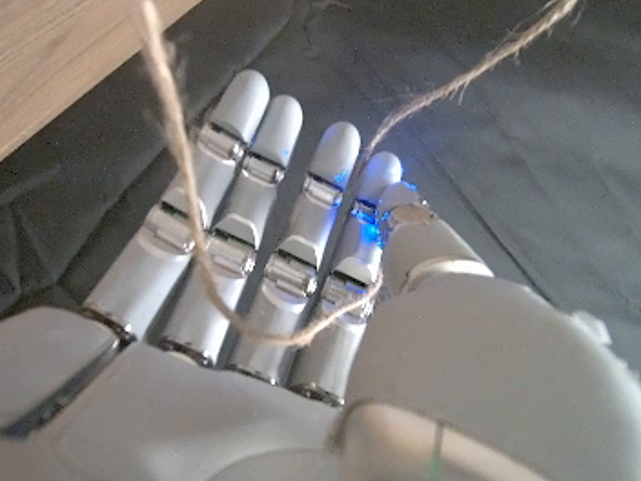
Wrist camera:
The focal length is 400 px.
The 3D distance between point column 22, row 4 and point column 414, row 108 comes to 0.40 metres.
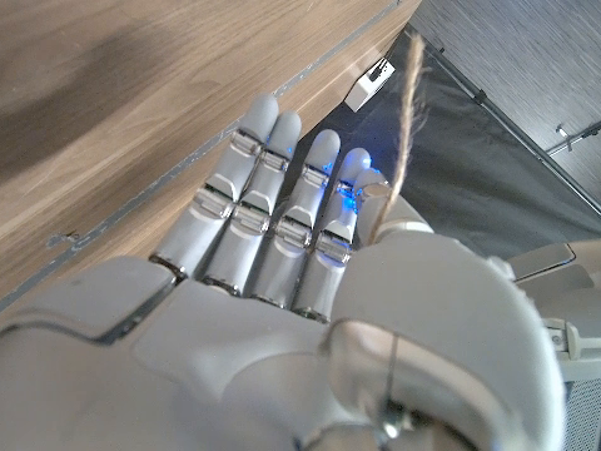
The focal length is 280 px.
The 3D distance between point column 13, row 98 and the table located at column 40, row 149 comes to 0.03 metres.
